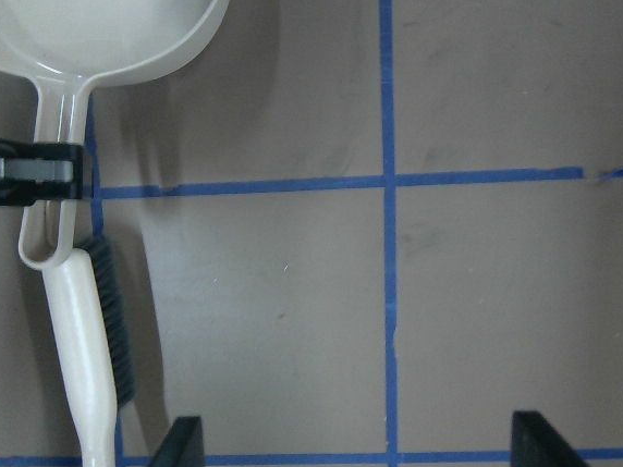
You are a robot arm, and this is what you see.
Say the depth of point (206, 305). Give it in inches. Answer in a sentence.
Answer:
Point (206, 305) has a depth from the camera of 17.0 in.
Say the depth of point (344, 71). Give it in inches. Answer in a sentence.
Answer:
Point (344, 71) has a depth from the camera of 15.8 in.
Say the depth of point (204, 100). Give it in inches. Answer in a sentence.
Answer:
Point (204, 100) has a depth from the camera of 16.2 in.
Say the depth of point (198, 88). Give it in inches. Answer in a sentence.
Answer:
Point (198, 88) has a depth from the camera of 16.1 in.
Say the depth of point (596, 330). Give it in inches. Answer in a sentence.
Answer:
Point (596, 330) has a depth from the camera of 16.3 in.
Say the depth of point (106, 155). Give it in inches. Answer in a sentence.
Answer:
Point (106, 155) has a depth from the camera of 16.6 in.
